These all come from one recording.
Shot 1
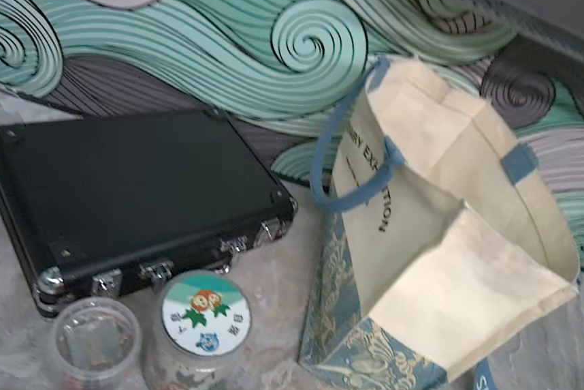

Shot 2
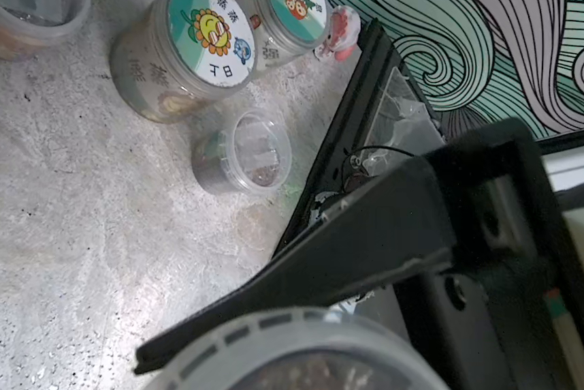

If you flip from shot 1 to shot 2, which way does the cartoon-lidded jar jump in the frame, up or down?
up
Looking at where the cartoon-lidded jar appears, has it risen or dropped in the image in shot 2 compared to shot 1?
risen
